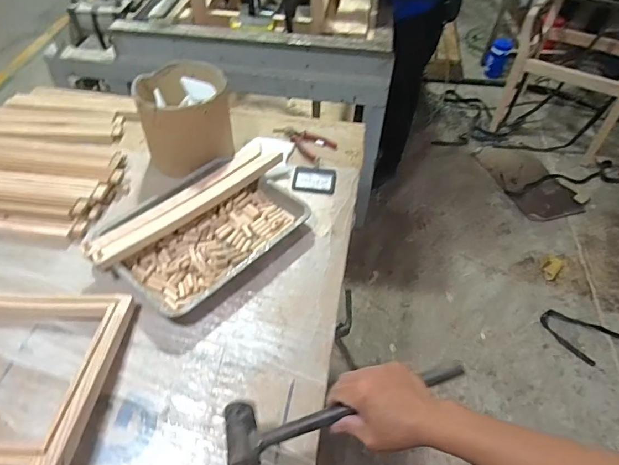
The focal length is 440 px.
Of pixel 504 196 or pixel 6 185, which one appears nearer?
pixel 6 185

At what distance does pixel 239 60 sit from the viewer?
1518 millimetres

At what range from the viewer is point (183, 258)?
2.932 feet

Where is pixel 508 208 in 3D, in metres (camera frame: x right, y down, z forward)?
(0.928, -0.111, 2.118)

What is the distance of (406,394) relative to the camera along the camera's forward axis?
514 millimetres

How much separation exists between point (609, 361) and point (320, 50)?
1495 millimetres

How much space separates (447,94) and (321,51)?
1.50 metres

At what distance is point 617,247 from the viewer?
6.642 feet

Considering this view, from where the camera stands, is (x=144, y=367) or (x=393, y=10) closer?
(x=144, y=367)

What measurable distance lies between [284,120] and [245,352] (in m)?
0.71

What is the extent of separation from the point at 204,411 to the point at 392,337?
1.09 meters

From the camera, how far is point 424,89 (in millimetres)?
2692

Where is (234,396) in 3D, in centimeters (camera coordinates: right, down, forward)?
(-12.5, 27.5, 72.5)

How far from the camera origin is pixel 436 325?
1.72 metres

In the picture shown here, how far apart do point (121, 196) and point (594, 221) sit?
206.3cm

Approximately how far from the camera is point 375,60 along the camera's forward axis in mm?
1453

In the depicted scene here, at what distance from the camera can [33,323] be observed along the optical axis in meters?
0.79

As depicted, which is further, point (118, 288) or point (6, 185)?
point (6, 185)

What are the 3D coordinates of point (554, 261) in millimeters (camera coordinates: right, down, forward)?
(1034, 125, 1917)

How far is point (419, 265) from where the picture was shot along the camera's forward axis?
1.92 metres

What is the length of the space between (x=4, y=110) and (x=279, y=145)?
2.535ft

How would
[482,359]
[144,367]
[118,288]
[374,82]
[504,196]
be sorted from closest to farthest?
[144,367] < [118,288] < [374,82] < [482,359] < [504,196]

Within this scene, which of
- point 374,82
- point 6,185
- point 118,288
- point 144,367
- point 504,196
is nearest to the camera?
point 144,367
